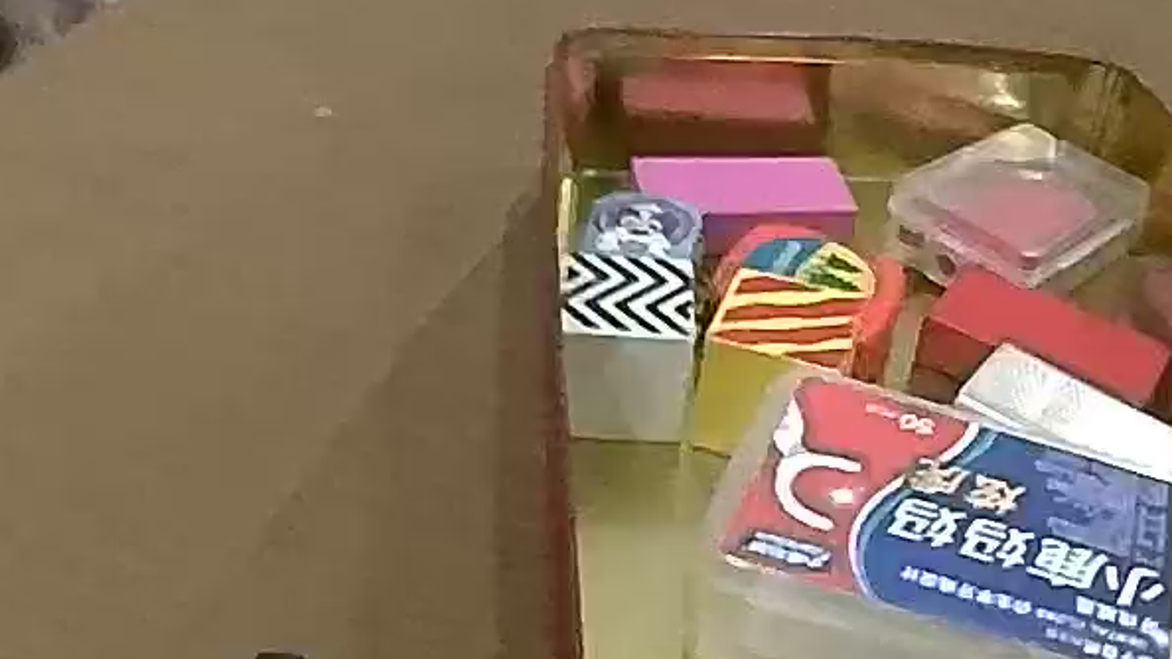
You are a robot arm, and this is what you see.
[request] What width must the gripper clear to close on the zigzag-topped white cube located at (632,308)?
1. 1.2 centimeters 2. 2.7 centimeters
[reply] 2. 2.7 centimeters
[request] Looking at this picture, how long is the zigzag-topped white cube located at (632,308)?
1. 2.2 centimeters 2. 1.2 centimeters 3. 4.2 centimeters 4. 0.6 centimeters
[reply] 3. 4.2 centimeters
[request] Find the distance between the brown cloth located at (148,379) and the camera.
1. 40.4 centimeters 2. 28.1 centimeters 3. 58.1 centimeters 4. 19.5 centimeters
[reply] 2. 28.1 centimeters
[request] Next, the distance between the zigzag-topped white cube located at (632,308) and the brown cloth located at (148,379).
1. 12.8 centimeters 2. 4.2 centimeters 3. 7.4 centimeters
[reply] 1. 12.8 centimeters
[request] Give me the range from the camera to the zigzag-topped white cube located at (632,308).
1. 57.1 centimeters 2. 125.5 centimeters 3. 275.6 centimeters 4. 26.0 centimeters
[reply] 4. 26.0 centimeters
